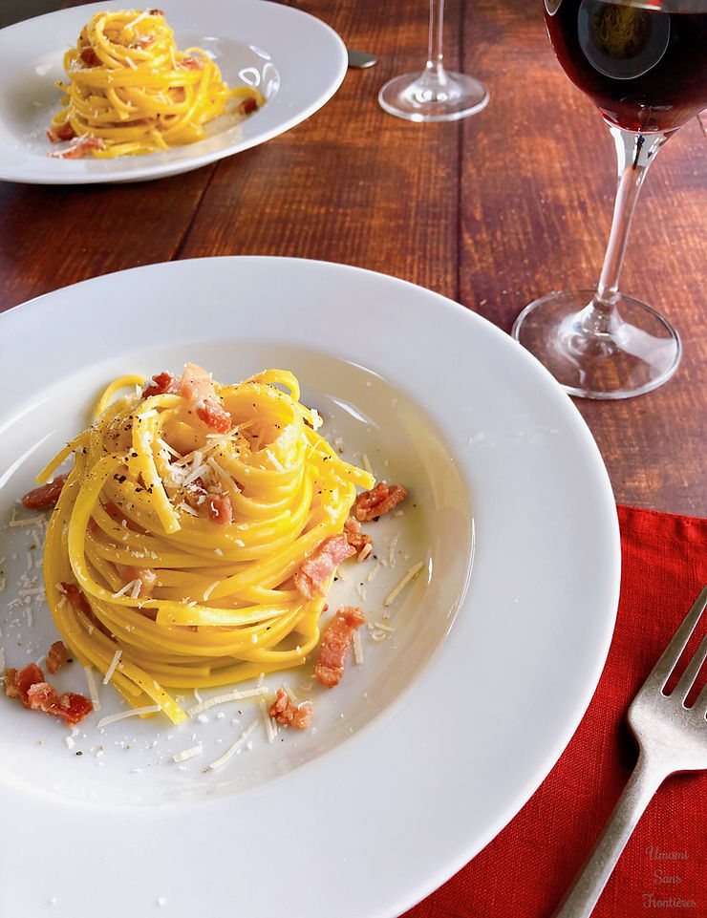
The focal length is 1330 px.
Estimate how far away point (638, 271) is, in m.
0.60
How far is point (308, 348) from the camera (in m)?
0.52
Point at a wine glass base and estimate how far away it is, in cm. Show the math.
Pixel: (600, 352)
Edges: (514, 325), (676, 363)
Size in pixels = √((676 - 514)² + (363 - 325)²) = 166 px
Real size ≈ 6.9 cm
Distance = focal length · real size / size in pixels = 1330 · 6.9 / 166 = 55.3 cm
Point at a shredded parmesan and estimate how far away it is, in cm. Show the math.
Pixel: (226, 698)
Edges: (186, 711), (267, 689)
Size in pixels = √((267 - 186)² + (711 - 689)²) = 84 px
Real size ≈ 2.7 cm
Distance = focal length · real size / size in pixels = 1330 · 2.7 / 84 = 42.8 cm
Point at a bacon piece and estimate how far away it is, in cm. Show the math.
Pixel: (336, 645)
Edges: (322, 684), (352, 606)
Size in pixels = √((352 - 322)² + (684 - 606)²) = 84 px
Real size ≈ 2.8 cm
Distance = focal length · real size / size in pixels = 1330 · 2.8 / 84 = 44.3 cm
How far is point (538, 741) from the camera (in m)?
0.38
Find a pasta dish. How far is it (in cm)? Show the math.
Pixel: (196, 533)
Edges: (118, 691), (276, 370)
Size in pixels = √((276 - 118)² + (691 - 370)²) = 358 px
Real size ≈ 12.5 cm
Distance = focal length · real size / size in pixels = 1330 · 12.5 / 358 = 46.4 cm
